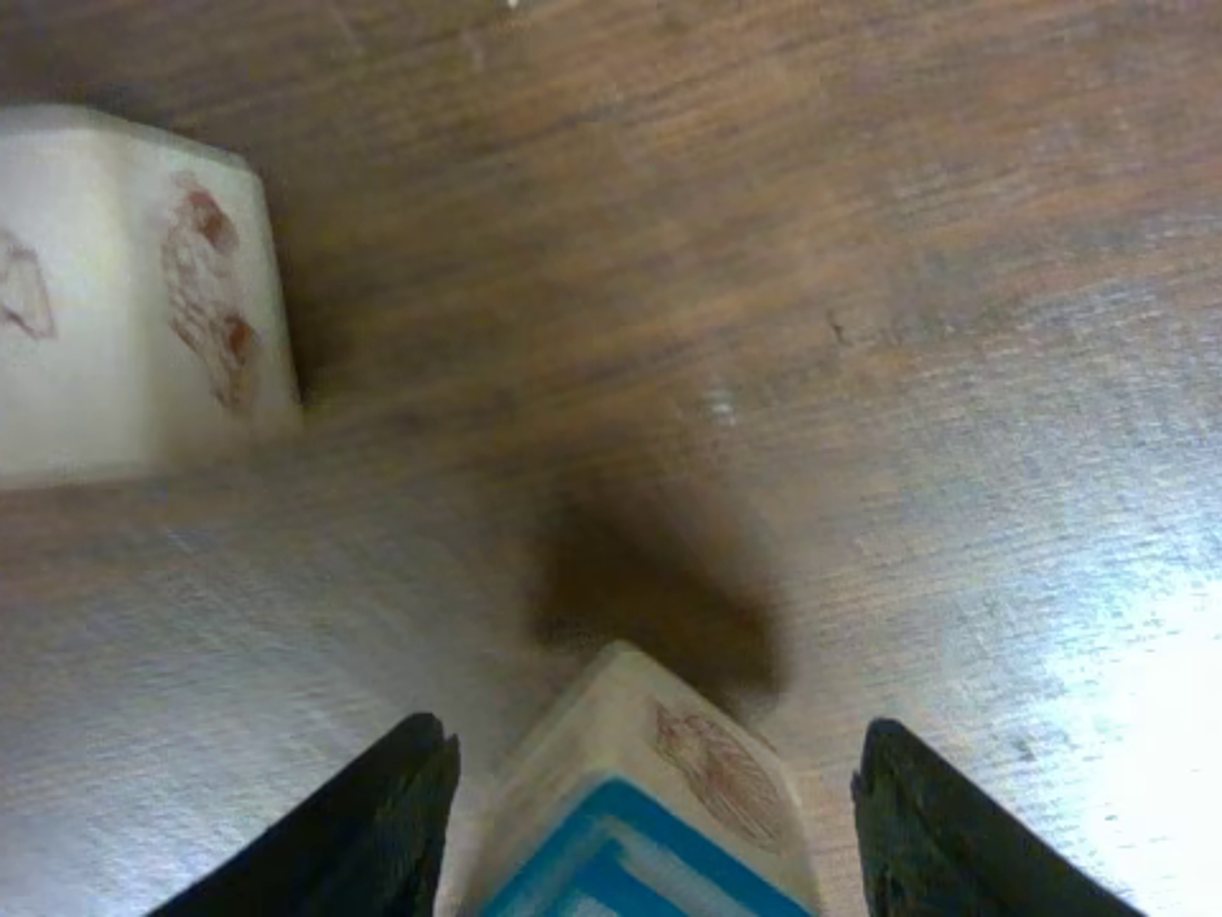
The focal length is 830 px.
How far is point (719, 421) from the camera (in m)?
0.11
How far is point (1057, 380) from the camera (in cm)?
10.4
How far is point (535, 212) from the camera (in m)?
0.10
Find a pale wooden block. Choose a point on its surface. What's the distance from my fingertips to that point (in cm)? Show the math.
Where the fingertips would meet: at (648, 759), depth ≈ 9.5 cm
Pale wooden block: at (64, 340), depth ≈ 7.5 cm
Ahead = object depth − fingertip depth = 7.5 − 9.5 = -2.0 cm
Right of the fingertips ≈ -5.3 cm
Down from the fingertips ≈ -4.5 cm
Distance = √(ahead² + right² + down²) = √((-2.0)² + (-5.3)² + (-4.5)²) = 7.2 cm
